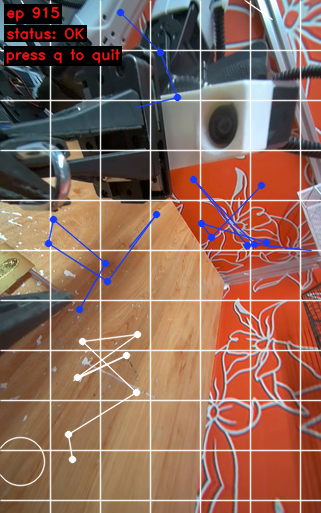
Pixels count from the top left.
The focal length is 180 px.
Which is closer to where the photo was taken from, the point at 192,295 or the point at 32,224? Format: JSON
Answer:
{"answer": "point at 32,224"}
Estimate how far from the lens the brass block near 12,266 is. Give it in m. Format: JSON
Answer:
{"answer_m": 0.235}
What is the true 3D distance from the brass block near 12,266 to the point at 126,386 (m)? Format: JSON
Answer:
{"answer_m": 0.263}
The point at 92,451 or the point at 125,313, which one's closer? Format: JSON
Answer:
{"answer": "point at 92,451"}
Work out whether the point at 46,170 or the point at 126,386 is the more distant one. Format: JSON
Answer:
{"answer": "point at 126,386"}
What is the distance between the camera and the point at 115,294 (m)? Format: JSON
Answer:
{"answer_m": 0.362}
